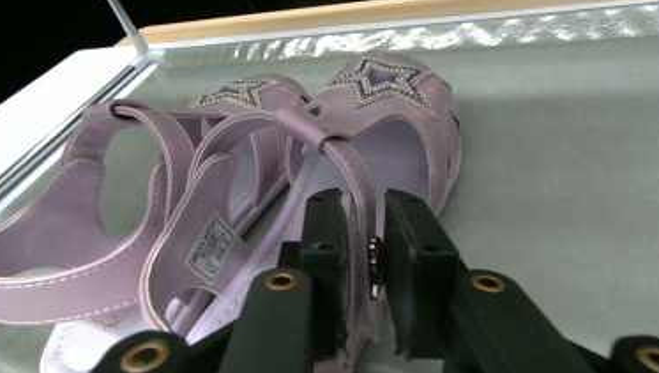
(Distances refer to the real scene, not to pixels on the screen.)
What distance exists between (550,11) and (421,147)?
130 millimetres

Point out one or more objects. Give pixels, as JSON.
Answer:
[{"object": "sandal", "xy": [366, 147]}]

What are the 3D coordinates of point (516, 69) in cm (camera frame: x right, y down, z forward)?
(9.8, -6.1, 20.2)

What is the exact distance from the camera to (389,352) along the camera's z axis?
0.402ft

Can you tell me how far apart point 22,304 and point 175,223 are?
46mm

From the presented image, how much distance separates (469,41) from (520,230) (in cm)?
13.8

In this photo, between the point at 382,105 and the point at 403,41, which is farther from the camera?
the point at 403,41

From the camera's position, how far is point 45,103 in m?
0.366

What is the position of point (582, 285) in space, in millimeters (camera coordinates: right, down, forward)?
(81, 32, 122)

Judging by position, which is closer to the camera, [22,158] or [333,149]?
[333,149]

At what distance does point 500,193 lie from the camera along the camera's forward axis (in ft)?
0.506

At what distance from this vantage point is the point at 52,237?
0.446ft

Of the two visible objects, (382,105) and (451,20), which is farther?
(451,20)

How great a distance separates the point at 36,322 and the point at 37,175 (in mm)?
222

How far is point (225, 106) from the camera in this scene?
0.168 meters

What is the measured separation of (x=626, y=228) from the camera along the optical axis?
0.428 ft

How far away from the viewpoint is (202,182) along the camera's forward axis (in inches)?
4.15

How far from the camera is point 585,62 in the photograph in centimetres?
19.1
